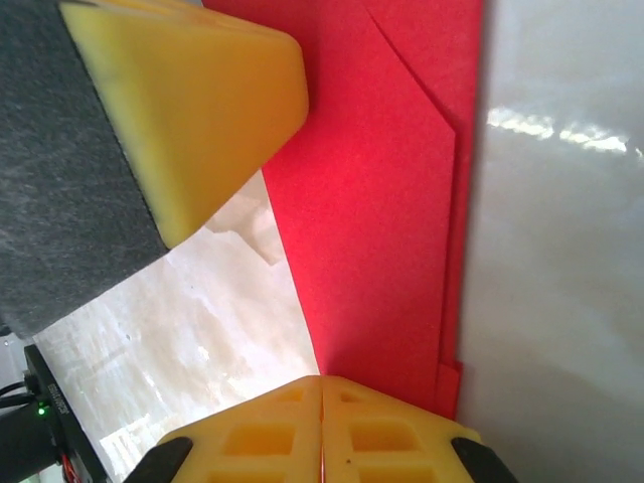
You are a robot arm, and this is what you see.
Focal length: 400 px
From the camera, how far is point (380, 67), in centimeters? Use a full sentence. Point (380, 67) is at a depth of 6.7 centimeters.
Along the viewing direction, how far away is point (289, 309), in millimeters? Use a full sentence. In camera coordinates, point (289, 309) has a depth of 101 millimeters.
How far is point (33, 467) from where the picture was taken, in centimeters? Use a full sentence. Point (33, 467) sits 35.8 centimeters from the camera.
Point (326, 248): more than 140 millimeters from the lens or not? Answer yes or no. no
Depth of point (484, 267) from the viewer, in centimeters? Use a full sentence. The range from the camera to point (484, 267) is 6.4 centimeters.
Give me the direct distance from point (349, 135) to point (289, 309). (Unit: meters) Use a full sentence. The distance separating point (349, 135) and point (289, 309) is roughly 0.048 meters.
